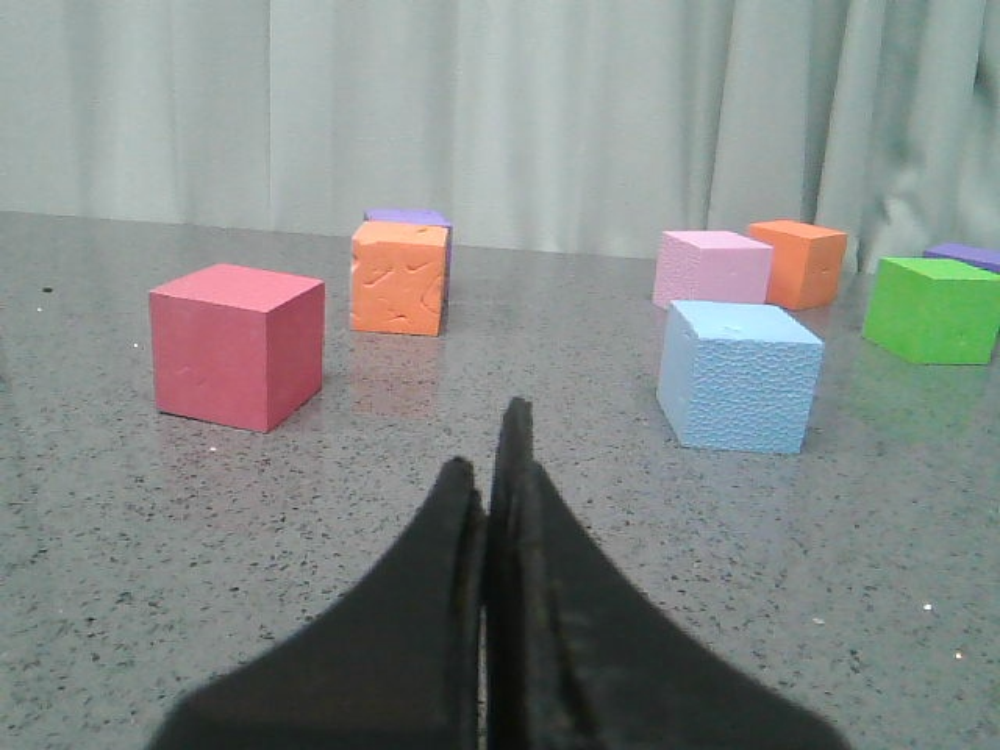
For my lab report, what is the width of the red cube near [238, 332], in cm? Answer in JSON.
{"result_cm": 8.0}
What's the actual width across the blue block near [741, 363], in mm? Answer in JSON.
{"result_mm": 80}
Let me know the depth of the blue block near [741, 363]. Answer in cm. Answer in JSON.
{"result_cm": 36.7}
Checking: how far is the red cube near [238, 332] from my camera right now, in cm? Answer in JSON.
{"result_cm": 34.9}
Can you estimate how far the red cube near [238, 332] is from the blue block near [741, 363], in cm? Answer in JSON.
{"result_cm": 23.5}
